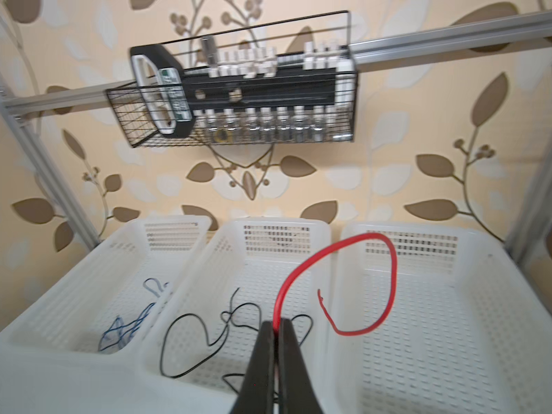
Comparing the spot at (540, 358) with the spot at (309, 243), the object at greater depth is the spot at (309, 243).
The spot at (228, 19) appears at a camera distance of 41.3 centimeters.
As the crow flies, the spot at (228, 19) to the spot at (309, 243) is 45.1 centimeters.
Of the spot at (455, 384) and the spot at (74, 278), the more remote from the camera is the spot at (74, 278).
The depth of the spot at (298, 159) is 52.6 centimeters.
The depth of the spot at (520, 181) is 46.2 centimeters.
